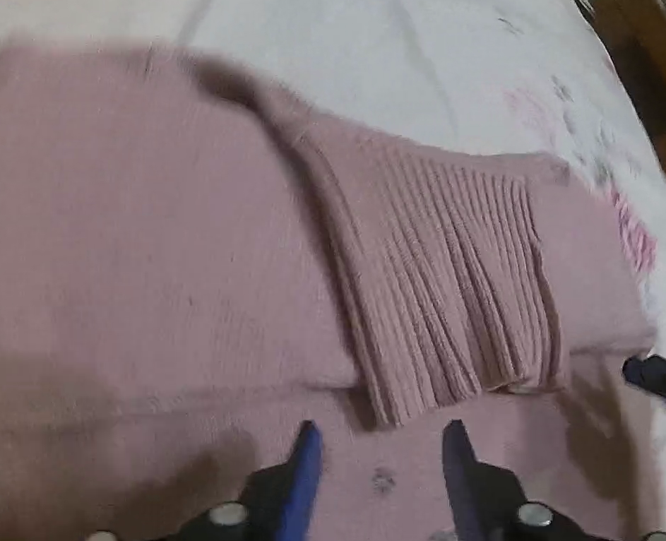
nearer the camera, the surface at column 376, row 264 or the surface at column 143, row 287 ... the surface at column 143, row 287
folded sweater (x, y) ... column 154, row 247
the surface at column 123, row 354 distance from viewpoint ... 130 millimetres
